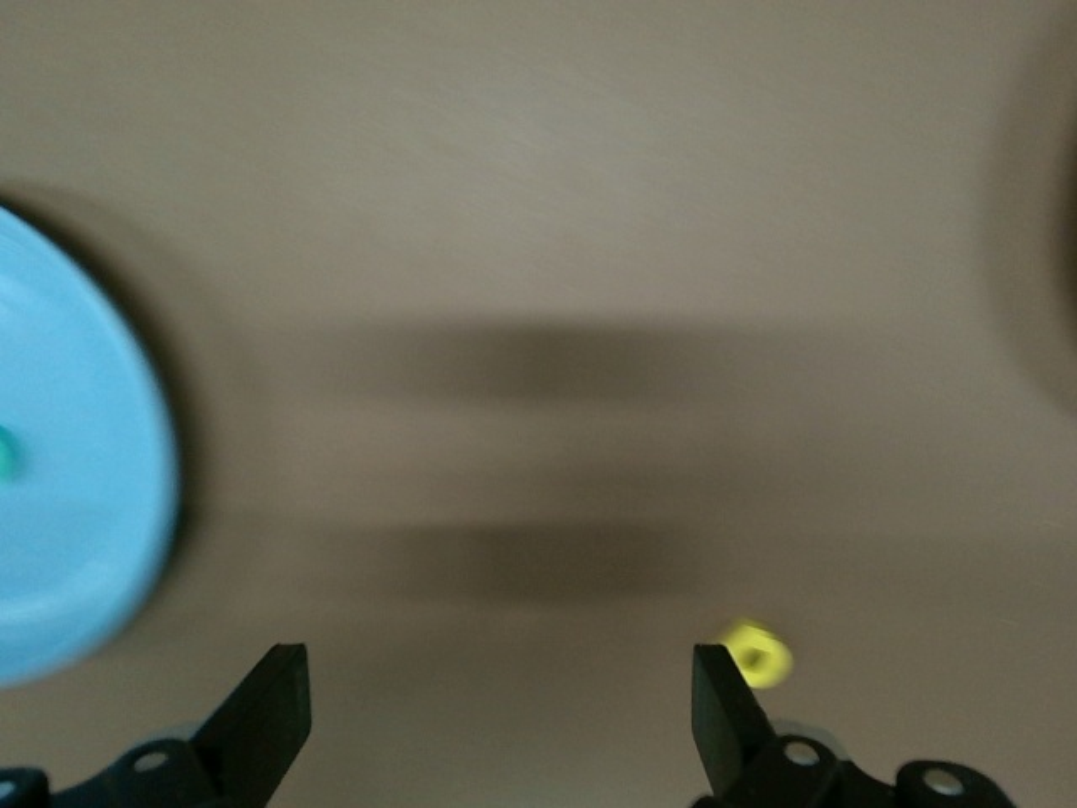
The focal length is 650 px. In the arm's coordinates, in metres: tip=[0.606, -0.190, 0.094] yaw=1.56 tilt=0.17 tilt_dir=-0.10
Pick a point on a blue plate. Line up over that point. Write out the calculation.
Blue plate: pixel (88, 438)
Spot straight below the gripper: (522, 499)
Error right in the image: about -0.169 m
Error up in the image: about 0.029 m
Image right, in the arm's axes = (cos(yaw), sin(yaw)) = (cos(1.56), sin(1.56)) = (0.011, 1.000)
Image up, in the arm's axes = (-sin(yaw), cos(yaw)) = (-1.000, 0.011)
Move = error right * image right + error up * image up = -0.169 * (0.011, 1.000) + 0.029 * (-1.000, 0.011) = (-0.031, -0.169) m
Goal = tip + move = (0.606, -0.190) + (-0.031, -0.169) = (0.575, -0.359) m
Length of the move = sqrt((-0.031)^2 + (-0.169)^2) = 0.172 m
Lined up before the move (within 0.02 m)? 0.172 >= 0.02, so no
